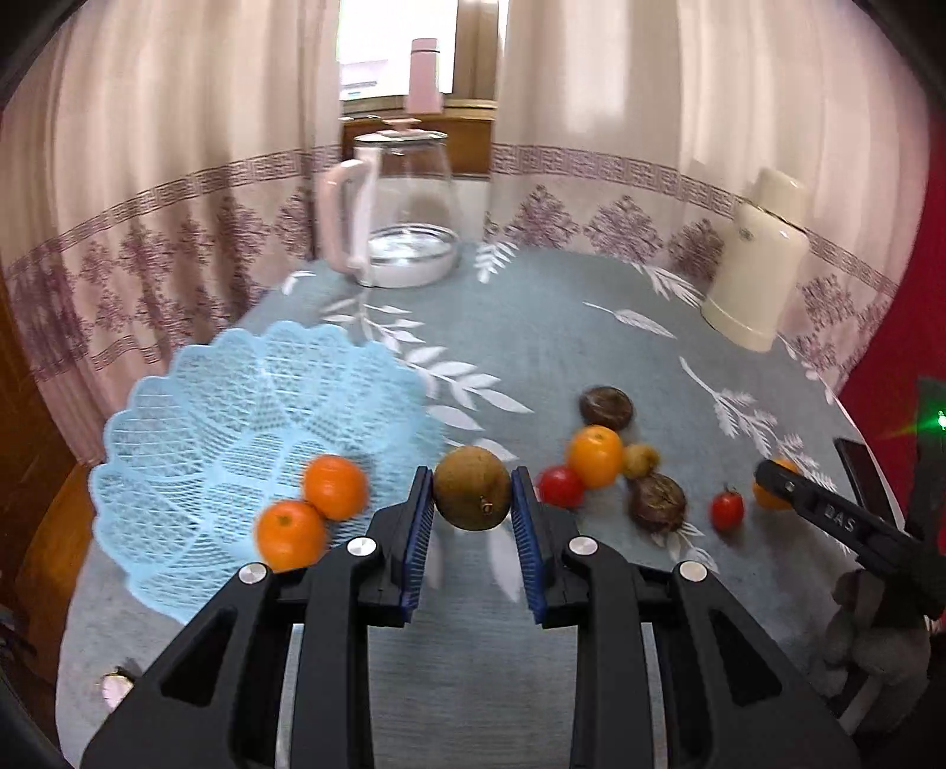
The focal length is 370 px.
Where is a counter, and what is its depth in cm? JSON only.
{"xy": [532, 331], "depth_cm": 35.5}
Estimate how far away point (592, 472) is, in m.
0.20
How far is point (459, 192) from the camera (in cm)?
57.8
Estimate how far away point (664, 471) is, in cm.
23.3
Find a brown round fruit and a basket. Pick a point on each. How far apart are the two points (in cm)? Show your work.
Brown round fruit: at (472, 496), depth: about 10.9 cm
Basket: at (195, 414), depth: about 20.6 cm
Offset in the image plane: about 19.8 cm
Depth offset = 20.6 - 10.9 = 9.7 cm
Distance = sqrt(offset in the image plane^2 + depth offset^2) = sqrt(19.8^2 + 9.7^2) = 22.0 cm
